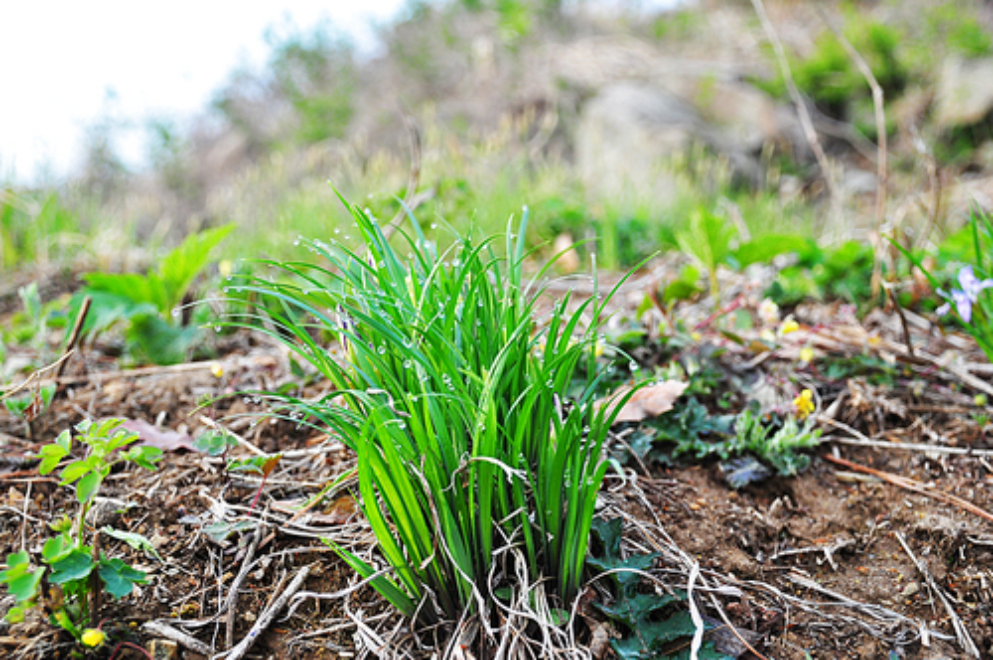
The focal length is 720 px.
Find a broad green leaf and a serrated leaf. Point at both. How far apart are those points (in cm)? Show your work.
Broad green leaf: pixel (185, 267), depth ≈ 58.0 cm
Serrated leaf: pixel (636, 609), depth ≈ 31.4 cm
Gap across the image ≈ 35.5 cm
Depth gap = 58.0 - 31.4 = 26.6 cm
Distance = sqrt(gap across the image^2 + depth gap^2) = sqrt(35.5^2 + 26.6^2) = 44.4 cm
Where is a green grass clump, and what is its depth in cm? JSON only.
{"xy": [451, 414], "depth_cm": 30.3}
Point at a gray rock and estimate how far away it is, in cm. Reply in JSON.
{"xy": [634, 138], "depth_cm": 194.5}
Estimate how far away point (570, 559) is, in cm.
31.1
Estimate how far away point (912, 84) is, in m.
2.128
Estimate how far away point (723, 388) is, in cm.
49.3
